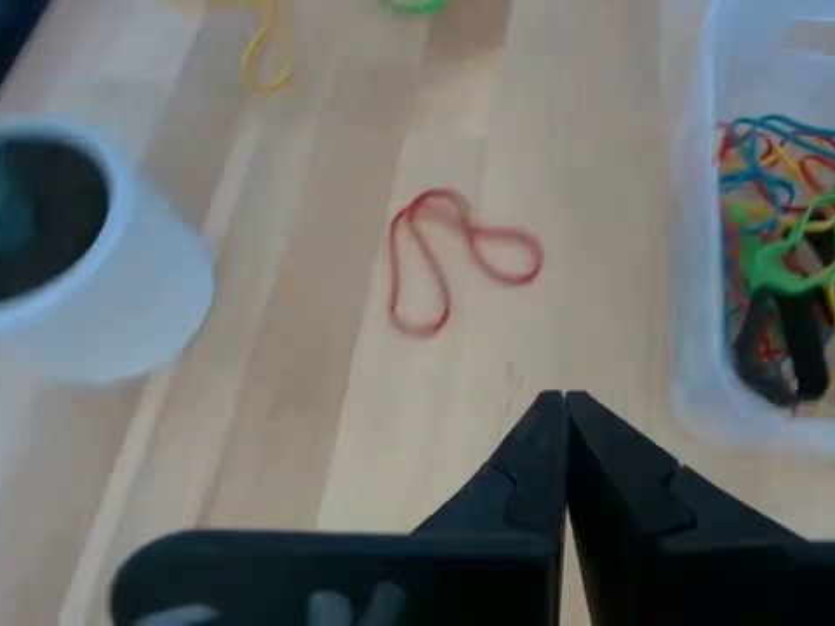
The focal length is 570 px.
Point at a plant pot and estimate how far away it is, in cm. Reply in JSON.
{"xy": [93, 298], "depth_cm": 20.6}
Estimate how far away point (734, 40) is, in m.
0.343
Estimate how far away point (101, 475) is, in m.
0.242
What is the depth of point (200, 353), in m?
0.263
